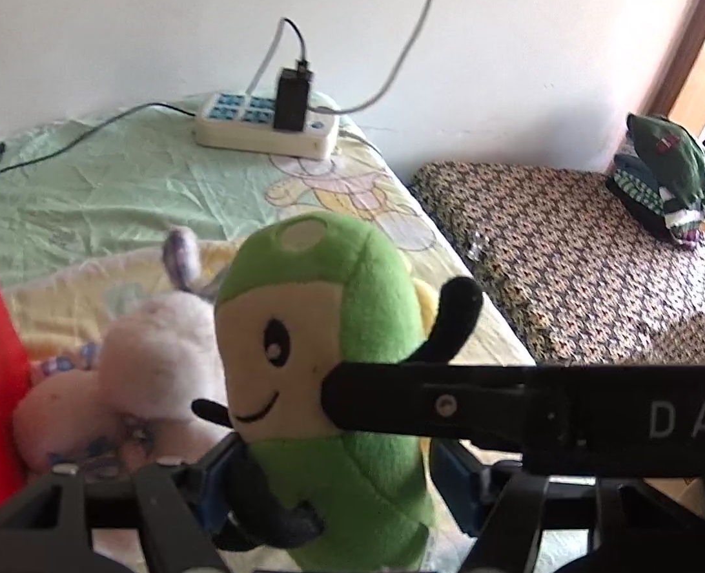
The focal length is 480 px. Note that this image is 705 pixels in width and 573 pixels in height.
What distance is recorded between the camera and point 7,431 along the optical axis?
20.5cm

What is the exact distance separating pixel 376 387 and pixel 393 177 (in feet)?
1.58

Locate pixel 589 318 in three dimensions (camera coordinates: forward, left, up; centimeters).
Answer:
(65.0, -34.9, -4.3)

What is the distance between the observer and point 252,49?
0.60 metres

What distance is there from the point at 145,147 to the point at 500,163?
28.77 inches

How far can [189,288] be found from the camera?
0.26 metres

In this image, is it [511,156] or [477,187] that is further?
[511,156]

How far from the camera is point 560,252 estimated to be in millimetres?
748

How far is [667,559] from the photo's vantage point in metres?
0.06

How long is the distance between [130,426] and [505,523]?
0.22 m

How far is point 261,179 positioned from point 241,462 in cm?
42.2

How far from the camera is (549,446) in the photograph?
7.8 cm

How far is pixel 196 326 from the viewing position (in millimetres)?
224

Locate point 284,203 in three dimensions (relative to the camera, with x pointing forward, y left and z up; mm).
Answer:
(483, 69, 85)

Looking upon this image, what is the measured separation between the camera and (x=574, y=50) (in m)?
0.83

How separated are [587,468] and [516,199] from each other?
822 mm

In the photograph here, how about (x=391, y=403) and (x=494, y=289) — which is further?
(x=494, y=289)

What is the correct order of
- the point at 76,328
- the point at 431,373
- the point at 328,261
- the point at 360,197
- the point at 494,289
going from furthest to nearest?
the point at 494,289 > the point at 360,197 > the point at 76,328 > the point at 328,261 > the point at 431,373

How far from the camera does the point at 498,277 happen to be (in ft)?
2.20

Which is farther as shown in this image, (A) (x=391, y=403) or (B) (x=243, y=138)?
(B) (x=243, y=138)

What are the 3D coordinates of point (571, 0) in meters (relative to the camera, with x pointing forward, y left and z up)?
(0.735, -0.416, 0.557)

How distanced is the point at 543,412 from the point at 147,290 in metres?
0.35

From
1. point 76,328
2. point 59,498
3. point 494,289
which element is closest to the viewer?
point 59,498
